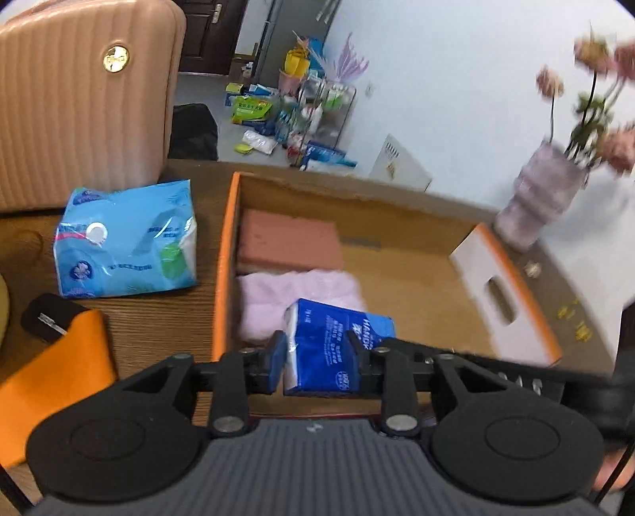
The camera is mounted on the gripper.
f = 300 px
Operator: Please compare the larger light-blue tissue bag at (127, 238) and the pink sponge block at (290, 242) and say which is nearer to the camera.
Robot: The larger light-blue tissue bag is closer to the camera.
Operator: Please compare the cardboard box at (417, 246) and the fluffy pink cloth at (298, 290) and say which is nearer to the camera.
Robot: The fluffy pink cloth is closer to the camera.
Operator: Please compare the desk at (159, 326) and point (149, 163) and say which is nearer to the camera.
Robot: The desk at (159, 326) is closer to the camera.
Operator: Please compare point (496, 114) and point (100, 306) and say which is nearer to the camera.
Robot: Point (100, 306) is closer to the camera.
